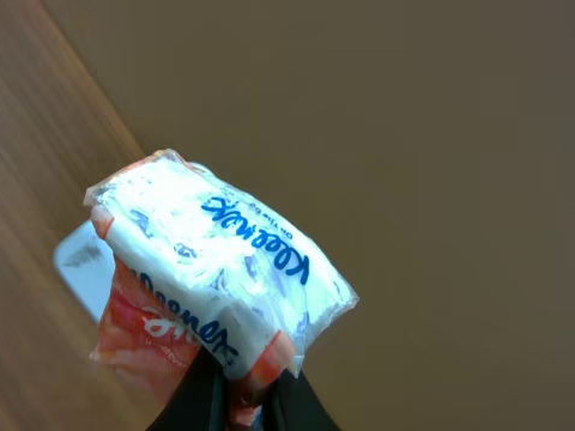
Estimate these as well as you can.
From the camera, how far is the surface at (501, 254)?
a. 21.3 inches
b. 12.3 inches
b. 12.3 inches

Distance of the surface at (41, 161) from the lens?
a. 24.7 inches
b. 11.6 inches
b. 11.6 inches

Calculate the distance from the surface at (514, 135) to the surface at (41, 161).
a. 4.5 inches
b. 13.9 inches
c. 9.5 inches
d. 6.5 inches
b. 13.9 inches

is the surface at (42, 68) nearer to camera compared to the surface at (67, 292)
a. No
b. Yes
a. No

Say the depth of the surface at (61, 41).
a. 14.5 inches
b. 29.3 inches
a. 14.5 inches

